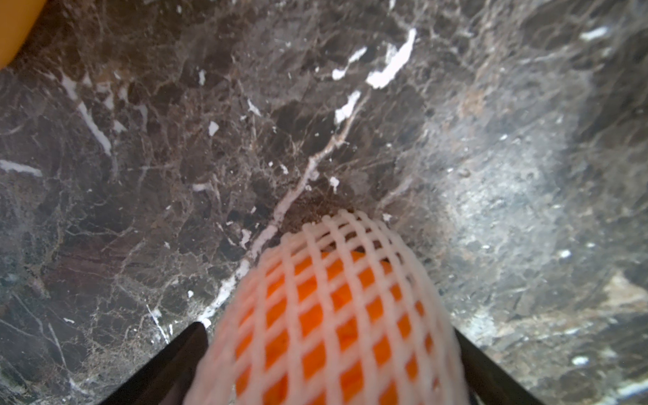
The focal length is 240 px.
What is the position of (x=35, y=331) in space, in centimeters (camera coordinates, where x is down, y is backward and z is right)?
(9.7, -18.4, -23.1)

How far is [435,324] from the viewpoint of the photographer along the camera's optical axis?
7.3cm

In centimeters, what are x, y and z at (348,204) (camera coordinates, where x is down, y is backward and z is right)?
(0.1, -10.7, 1.1)

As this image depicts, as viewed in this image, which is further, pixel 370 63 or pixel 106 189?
pixel 106 189

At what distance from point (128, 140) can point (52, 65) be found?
48 millimetres

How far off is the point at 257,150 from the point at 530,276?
12.8 centimetres

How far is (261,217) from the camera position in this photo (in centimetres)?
11.7

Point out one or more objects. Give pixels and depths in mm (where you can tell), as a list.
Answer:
- dark marble tabletop [167, 139]: 112 mm
- white foam mesh net [351, 242]
- round orange fruit [314, 316]

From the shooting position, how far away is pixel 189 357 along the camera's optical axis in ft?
0.275

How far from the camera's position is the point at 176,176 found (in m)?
0.118

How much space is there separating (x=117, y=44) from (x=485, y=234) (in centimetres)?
17.7

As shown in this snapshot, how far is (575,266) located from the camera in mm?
99

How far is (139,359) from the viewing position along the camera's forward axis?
0.560 ft

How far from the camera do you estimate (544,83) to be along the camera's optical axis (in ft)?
0.270

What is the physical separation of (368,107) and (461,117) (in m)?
0.034

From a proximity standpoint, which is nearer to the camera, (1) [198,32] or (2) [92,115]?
(1) [198,32]

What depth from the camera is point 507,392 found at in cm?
6.2
